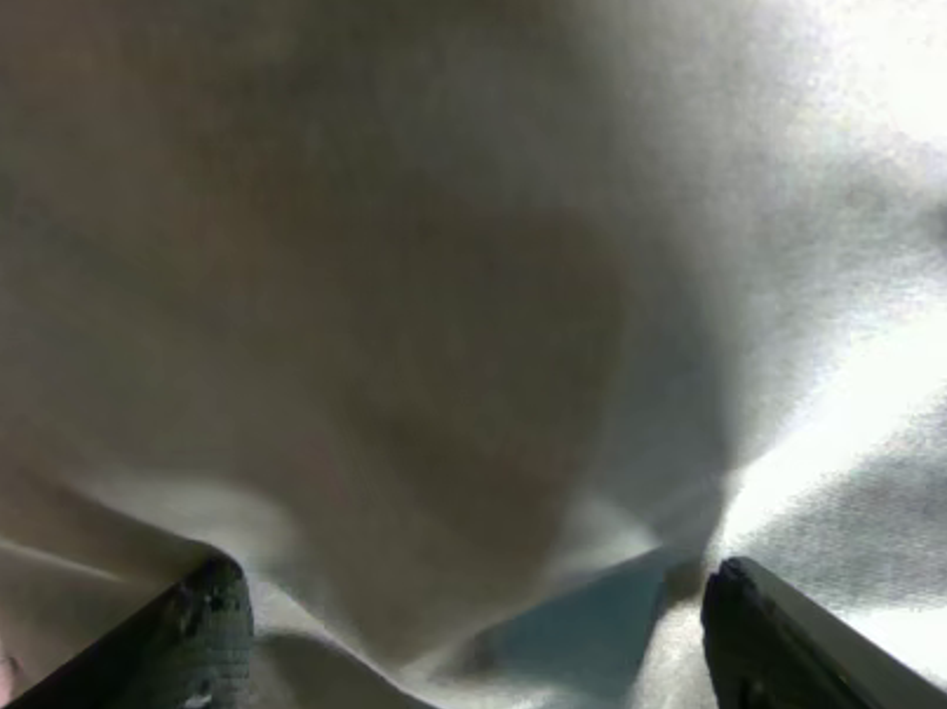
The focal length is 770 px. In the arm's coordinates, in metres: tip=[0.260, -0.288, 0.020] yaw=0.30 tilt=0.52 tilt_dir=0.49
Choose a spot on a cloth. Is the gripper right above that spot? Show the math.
Cloth: pixel (492, 259)
Where the gripper would land: (464, 589)
Gap right in the picture ≈ 0.004 m
Gap up in the picture ≈ 0.043 m
Picture right, in the arm's axes = (cos(yaw), sin(yaw)) = (cos(0.30), sin(0.30)) = (0.955, 0.296)
Picture up, in the arm's axes = (-sin(yaw), cos(yaw)) = (-0.296, 0.955)
Move = gap right × picture right + gap up × picture up = 0.004 × (0.955, 0.296) + 0.043 × (-0.296, 0.955) = (-0.009, 0.042) m
New position = tip + move = (0.260, -0.288) + (-0.009, 0.042) = (0.251, -0.246) m
Distance to move = √((-0.009)² + 0.042²) = 0.043 m
Lined up (within 0.02 m)? 0.043 ≥ 0.02, so no
